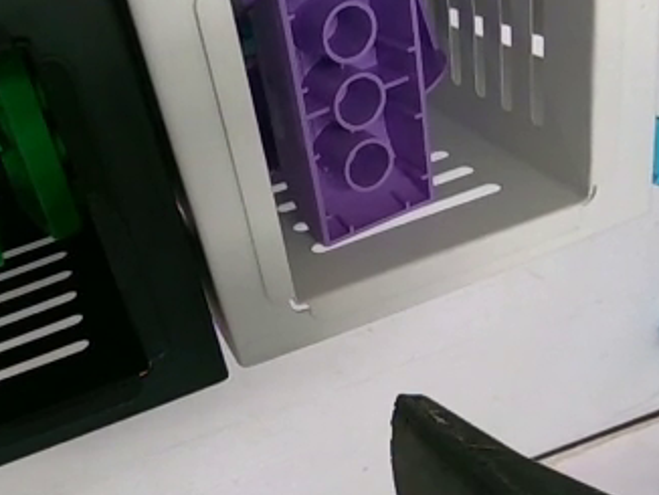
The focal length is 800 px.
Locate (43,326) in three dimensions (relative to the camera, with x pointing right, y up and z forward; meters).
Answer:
(-0.073, -0.020, 0.194)

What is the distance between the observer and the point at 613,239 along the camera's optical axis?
1.277ft

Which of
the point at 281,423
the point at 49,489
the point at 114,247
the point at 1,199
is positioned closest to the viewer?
the point at 114,247

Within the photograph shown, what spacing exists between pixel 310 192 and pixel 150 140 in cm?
5.2

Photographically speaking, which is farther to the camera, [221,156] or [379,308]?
[379,308]

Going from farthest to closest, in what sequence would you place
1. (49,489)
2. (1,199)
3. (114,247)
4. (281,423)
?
(281,423) > (49,489) > (1,199) > (114,247)

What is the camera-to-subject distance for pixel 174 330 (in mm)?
169

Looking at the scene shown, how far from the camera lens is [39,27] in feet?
0.437

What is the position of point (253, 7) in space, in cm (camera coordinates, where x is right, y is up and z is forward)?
(-1.7, 5.2, 17.7)

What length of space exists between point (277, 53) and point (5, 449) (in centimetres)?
10.6

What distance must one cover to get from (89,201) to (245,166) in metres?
0.031

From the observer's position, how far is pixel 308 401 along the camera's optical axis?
14.34 inches

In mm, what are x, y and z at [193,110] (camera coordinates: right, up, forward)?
(-26, 26, 150)

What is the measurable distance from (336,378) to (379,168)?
184 mm

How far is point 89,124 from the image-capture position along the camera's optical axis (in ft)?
0.471

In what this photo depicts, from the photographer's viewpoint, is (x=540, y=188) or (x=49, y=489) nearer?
(x=540, y=188)

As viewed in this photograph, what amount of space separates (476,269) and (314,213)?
40 millimetres

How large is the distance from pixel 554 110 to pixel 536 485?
0.389 ft

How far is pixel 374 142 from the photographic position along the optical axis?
19.4 cm

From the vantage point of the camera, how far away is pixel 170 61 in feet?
0.475

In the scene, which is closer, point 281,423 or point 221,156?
point 221,156

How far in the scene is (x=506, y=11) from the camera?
0.666 ft

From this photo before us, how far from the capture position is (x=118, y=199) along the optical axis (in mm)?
152
